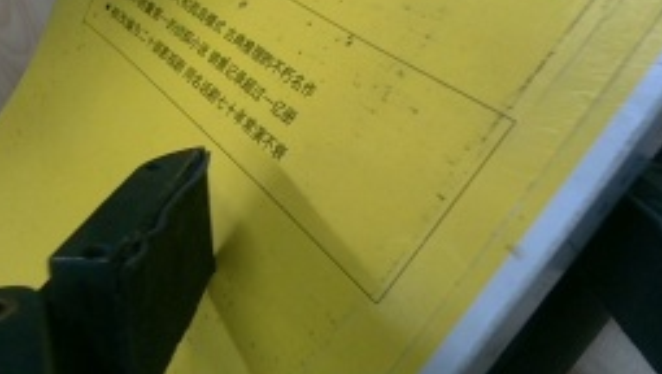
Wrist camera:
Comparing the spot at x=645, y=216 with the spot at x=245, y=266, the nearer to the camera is the spot at x=645, y=216.
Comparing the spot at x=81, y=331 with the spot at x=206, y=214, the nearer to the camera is the spot at x=81, y=331.
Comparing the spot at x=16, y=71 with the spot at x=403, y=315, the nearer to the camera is the spot at x=403, y=315.
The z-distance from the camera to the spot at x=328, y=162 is 0.113 m.
